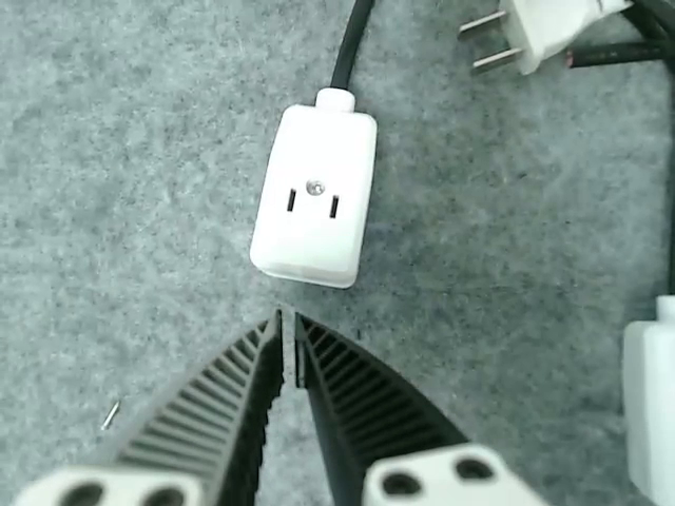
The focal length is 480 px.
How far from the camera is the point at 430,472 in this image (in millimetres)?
71

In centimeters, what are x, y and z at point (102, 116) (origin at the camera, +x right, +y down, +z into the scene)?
(-7.8, -4.6, 16.0)

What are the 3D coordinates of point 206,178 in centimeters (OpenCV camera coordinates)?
(-4.2, -2.5, 15.6)

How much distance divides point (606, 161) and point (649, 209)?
0.062 feet

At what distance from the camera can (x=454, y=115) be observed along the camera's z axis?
0.494 ft

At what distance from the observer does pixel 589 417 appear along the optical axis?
5.65 inches

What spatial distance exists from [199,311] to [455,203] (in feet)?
0.291

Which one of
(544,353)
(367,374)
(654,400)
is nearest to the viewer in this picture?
(367,374)

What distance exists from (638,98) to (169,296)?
0.525ft

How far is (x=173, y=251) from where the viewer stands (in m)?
0.156

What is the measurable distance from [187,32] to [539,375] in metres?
0.158

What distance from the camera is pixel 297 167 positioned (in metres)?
0.133

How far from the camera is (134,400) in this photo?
0.155m

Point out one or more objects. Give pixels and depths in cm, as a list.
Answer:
- pronged plug (527, 21): 13.7 cm
- face-up socket (314, 201): 13.1 cm

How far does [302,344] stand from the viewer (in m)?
0.117

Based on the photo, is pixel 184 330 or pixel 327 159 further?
pixel 184 330

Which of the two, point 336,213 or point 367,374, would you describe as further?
point 336,213

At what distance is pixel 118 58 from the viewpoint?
6.32 inches
